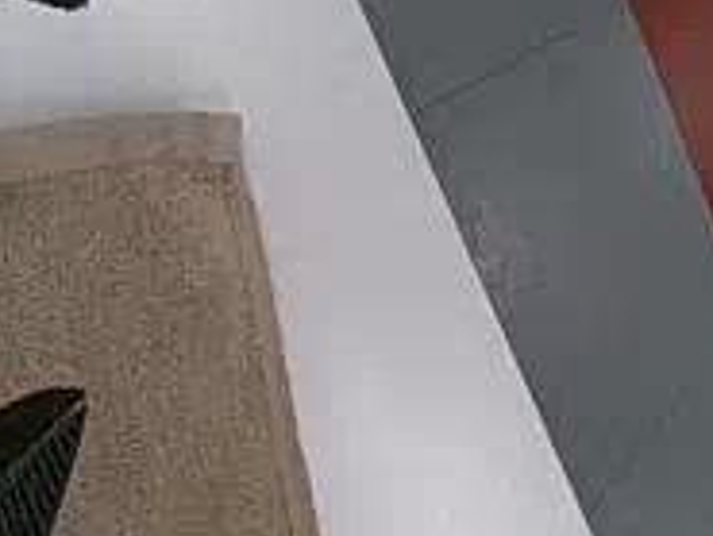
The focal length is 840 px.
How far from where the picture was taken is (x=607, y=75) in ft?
5.89

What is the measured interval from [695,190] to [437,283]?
180.6 centimetres

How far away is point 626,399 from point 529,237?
1.349 ft

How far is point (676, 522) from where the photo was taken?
1.75m

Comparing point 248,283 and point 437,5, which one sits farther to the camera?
point 437,5

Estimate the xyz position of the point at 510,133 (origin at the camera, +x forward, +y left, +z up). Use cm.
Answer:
(157.4, -29.7, 26.0)

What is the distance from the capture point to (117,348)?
26.2cm

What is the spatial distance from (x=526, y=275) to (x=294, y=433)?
1.30m

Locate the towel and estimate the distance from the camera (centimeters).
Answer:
(171, 298), 27.3 centimeters

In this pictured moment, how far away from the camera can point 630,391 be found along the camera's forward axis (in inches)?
67.09

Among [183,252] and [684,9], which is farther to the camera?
[684,9]

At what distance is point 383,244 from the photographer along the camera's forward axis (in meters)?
0.33

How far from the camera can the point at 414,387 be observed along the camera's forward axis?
0.33 m

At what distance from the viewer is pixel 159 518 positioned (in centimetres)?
26.5

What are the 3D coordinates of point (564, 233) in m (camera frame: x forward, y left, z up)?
(1.634, -0.413, 0.070)

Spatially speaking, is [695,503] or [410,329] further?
[695,503]

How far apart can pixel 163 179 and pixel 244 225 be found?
0.03 metres

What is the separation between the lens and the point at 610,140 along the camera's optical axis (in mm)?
1771
